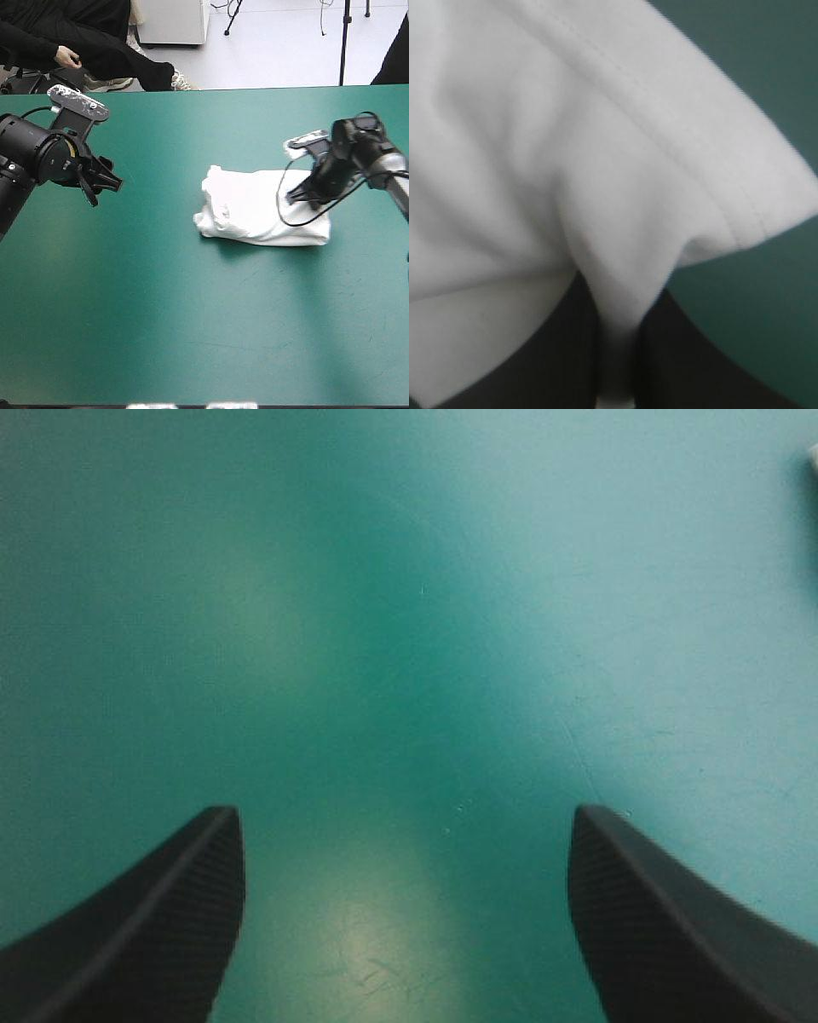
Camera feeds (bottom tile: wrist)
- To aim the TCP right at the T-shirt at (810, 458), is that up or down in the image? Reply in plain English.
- Nudge it up.
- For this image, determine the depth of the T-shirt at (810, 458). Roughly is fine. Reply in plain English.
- Roughly 32 centimetres from the viewpoint.
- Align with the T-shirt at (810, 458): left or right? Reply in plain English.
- Right, no doubt.
